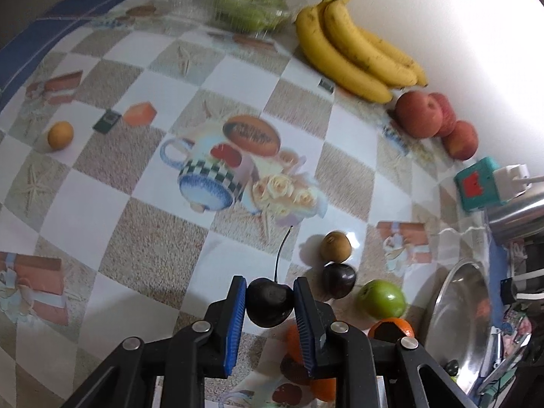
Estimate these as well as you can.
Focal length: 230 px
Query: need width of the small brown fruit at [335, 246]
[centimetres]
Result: around 2.7 cm
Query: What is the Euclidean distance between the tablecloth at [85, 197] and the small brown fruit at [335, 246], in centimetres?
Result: around 20.1 cm
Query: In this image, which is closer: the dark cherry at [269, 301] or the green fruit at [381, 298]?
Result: the dark cherry
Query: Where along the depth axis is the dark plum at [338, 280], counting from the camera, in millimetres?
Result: around 167 mm
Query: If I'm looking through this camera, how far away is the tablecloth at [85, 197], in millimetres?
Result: around 141 mm
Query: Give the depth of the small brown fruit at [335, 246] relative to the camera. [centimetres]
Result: around 17.4 cm
